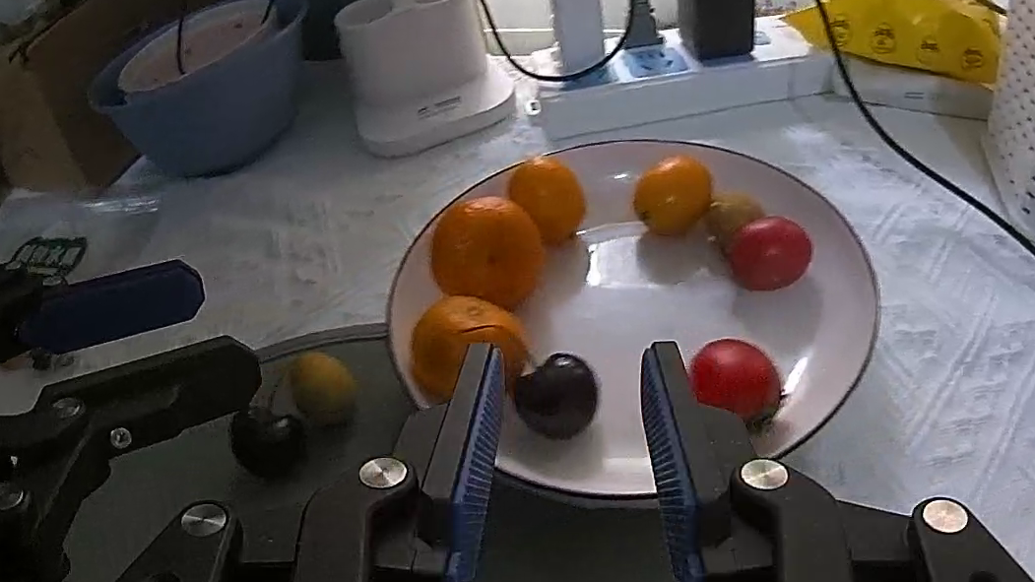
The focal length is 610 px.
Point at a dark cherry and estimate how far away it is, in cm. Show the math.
Location: (554, 392)
Edges: (524, 422), (595, 375)
Size in pixels = sqrt((595 - 524)**2 + (422 - 375)**2) = 85 px
Physical size ~ 2.7 cm
Depth = focal length * physical size / size in pixels = 610 * 2.7 / 85 = 19.4 cm
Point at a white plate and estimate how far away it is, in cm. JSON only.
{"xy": [814, 344], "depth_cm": 19.8}
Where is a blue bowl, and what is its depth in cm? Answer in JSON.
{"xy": [204, 108], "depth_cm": 30.6}
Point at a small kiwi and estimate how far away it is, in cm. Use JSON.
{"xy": [731, 214], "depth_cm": 24.2}
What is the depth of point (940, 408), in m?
0.180
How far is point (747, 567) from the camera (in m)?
0.066
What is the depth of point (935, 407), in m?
0.181
